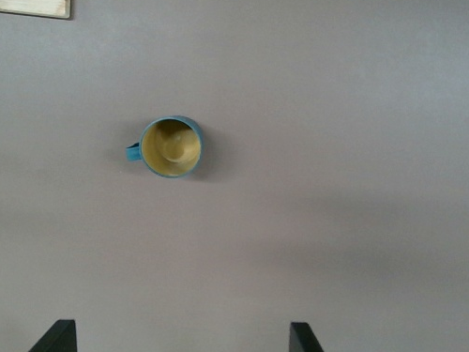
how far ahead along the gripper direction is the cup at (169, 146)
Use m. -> 0.427
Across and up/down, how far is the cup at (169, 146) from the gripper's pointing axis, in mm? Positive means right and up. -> (-51, 91)
